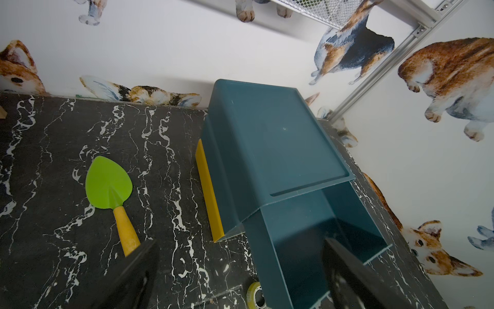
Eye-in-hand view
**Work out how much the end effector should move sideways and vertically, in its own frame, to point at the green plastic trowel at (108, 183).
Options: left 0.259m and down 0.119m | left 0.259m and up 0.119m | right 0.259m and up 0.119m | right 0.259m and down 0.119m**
left 0.259m and down 0.119m

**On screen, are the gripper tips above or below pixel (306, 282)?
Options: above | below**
above

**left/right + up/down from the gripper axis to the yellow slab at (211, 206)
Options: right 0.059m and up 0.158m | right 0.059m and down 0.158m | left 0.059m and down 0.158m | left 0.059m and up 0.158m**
left 0.059m and down 0.158m

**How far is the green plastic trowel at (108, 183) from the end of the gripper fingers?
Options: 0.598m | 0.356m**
0.356m

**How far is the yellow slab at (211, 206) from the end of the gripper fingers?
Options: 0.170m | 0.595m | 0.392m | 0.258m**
0.258m

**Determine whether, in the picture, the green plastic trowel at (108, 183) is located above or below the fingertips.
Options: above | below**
above

